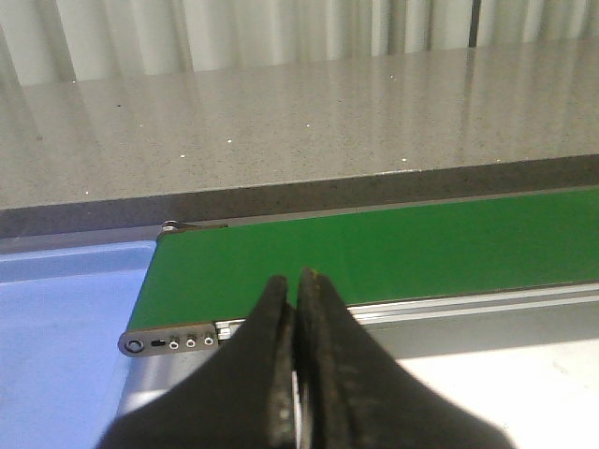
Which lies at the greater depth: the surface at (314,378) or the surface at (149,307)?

surface at (149,307)

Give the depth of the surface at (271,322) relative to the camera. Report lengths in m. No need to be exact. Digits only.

0.09

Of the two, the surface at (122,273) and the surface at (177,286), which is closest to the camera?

surface at (177,286)

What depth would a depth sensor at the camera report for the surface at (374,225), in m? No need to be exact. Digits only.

0.49

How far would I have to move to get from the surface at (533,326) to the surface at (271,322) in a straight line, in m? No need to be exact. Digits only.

0.43

